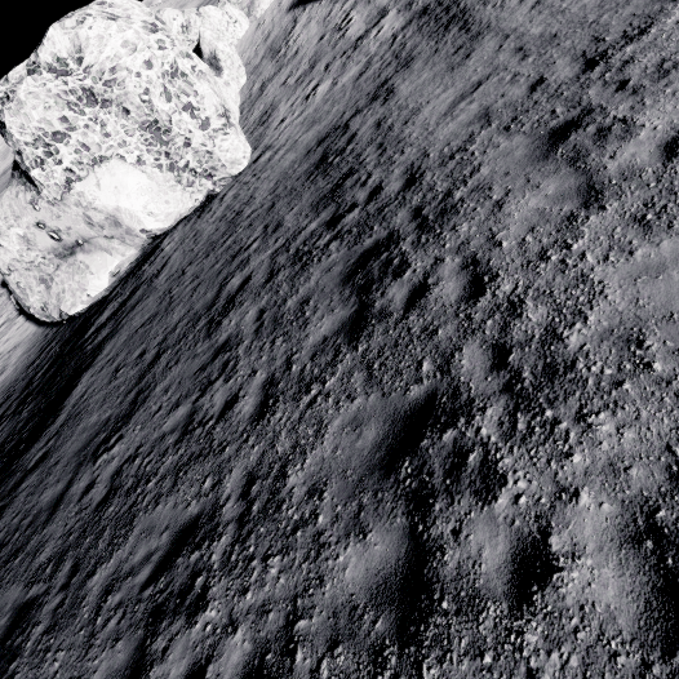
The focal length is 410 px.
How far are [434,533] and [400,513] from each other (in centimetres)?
46

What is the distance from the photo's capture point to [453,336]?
18.7ft

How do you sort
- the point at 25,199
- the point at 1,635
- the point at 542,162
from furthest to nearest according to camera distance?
the point at 25,199 > the point at 1,635 > the point at 542,162

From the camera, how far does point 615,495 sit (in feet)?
11.8

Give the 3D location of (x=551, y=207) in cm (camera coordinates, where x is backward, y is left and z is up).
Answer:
(-605, -326, 203)

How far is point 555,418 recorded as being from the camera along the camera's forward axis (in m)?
4.26

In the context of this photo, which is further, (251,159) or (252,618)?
(251,159)

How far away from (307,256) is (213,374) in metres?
3.45

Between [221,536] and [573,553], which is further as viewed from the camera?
[221,536]

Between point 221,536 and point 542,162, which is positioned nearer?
point 221,536

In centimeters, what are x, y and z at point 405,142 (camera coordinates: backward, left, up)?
(-1030, -173, 509)

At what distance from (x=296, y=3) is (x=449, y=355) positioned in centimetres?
3213

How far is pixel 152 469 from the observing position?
328 inches

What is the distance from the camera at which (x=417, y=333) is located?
617 centimetres

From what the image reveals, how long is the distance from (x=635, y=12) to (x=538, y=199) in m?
5.64

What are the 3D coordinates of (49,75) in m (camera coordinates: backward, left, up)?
(-13.87, 9.65, 8.86)

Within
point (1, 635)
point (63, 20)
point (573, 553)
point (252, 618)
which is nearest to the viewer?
point (573, 553)

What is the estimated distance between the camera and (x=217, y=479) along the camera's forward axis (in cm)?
695

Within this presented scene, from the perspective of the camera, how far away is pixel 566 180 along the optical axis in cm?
622

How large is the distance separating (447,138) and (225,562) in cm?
928

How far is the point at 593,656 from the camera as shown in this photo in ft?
10.3

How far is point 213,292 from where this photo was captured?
39.3 feet

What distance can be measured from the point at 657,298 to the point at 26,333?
35.2 meters
